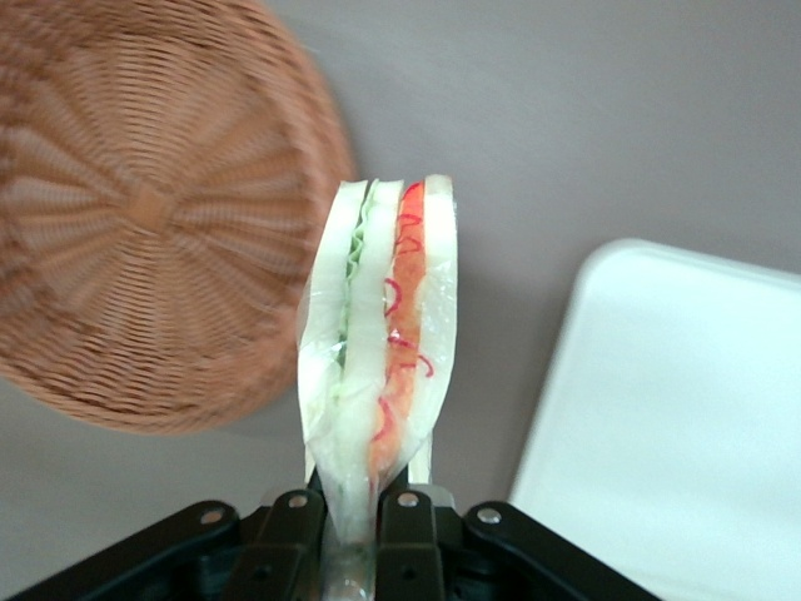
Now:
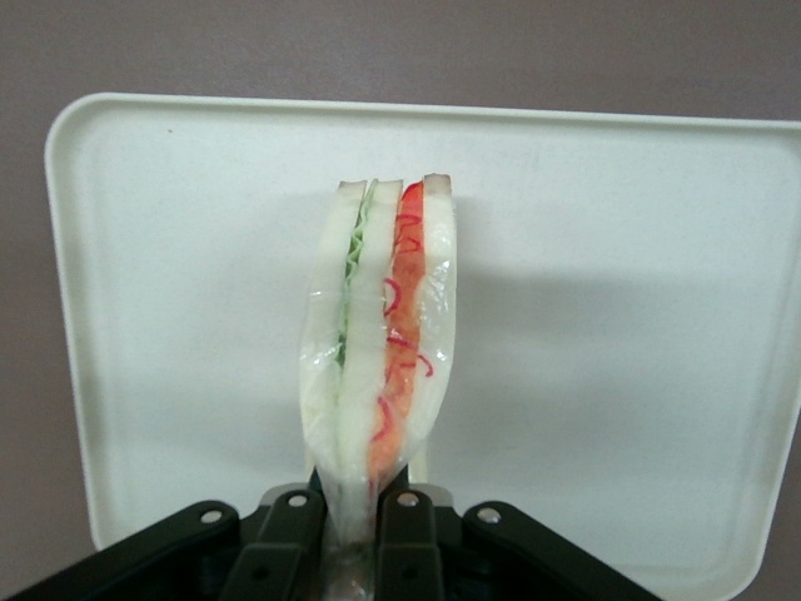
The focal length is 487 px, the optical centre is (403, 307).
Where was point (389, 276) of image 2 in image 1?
moved
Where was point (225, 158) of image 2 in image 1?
[697, 294]
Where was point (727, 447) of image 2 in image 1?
out of view
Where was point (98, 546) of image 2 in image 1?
hidden
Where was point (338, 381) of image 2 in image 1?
moved
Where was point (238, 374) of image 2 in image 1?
[644, 440]
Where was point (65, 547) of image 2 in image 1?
hidden
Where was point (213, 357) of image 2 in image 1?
[630, 425]
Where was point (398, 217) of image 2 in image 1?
moved
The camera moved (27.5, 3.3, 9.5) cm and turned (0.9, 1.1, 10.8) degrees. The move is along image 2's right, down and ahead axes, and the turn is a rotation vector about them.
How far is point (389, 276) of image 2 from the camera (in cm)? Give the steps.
In image 1: it moved, so can't triangulate
Depth by eye: about 16.9 cm
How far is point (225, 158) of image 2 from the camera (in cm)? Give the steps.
In image 1: (697, 294)
Lens distortion: small
Corrected for the turn = (697, 294) rotated by (-0.9, -1.1, -10.8) degrees = (677, 248)
Disparity in x = 677 - 225 = 452 px
Pixels from centre = 677 - 403 = 274 px
Depth = (focal length * move right - pixels from centre * move ahead) / disparity = (487 * 27.5 - 274 * 9.5) / 452 = (13392.5 - 2603) / 452 = 10789.5 / 452 = 23.9 cm
